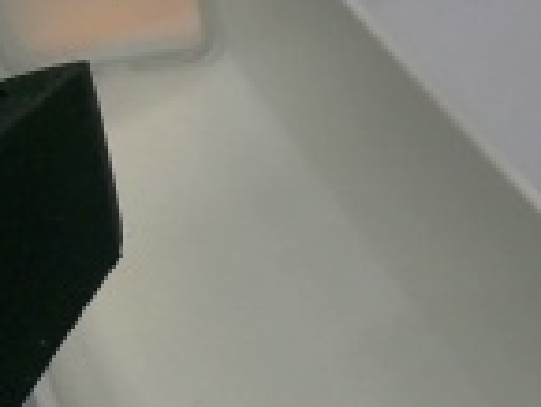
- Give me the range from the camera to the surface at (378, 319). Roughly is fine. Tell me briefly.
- It's 10 in away.
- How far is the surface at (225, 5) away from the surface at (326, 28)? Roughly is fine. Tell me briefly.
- ~3 in
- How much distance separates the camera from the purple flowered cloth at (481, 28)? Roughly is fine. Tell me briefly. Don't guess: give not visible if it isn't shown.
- not visible
